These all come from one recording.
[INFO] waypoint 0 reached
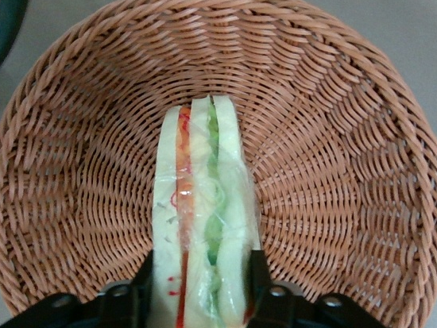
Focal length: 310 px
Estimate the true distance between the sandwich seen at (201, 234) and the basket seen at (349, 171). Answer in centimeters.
13 cm

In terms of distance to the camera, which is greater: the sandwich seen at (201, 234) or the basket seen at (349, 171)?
the basket

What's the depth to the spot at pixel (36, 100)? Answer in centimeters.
20 cm

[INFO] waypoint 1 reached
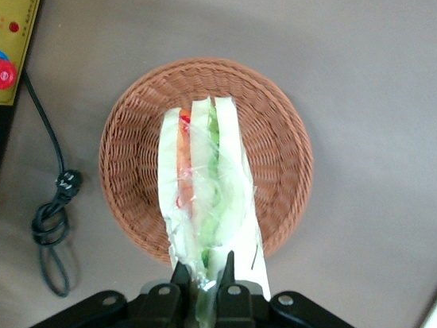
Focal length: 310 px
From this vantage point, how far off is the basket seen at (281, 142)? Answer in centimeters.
42 cm

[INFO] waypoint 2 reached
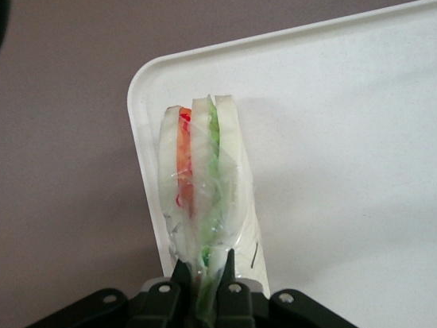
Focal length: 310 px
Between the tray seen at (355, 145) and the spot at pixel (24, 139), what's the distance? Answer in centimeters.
27 cm

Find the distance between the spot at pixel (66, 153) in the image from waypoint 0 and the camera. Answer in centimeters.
24 cm

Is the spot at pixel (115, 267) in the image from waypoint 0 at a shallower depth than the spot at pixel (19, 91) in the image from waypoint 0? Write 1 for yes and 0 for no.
0

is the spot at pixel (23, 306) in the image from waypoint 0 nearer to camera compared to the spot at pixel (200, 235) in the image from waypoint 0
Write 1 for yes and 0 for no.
0

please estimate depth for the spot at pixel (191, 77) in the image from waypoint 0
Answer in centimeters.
23 cm

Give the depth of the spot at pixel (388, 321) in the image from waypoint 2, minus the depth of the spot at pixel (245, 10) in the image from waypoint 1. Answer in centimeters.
-20 cm

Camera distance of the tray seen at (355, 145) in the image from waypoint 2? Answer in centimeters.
22 cm

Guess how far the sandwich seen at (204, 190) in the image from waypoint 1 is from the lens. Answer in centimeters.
15 cm

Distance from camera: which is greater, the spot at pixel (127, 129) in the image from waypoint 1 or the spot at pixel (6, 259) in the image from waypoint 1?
the spot at pixel (6, 259) in the image from waypoint 1

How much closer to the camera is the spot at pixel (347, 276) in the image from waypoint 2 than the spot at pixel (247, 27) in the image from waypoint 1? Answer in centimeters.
20 cm

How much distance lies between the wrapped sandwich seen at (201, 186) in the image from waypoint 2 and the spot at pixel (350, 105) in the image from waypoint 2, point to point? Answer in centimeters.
14 cm

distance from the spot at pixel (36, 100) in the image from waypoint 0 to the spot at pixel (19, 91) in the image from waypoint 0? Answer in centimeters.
1 cm

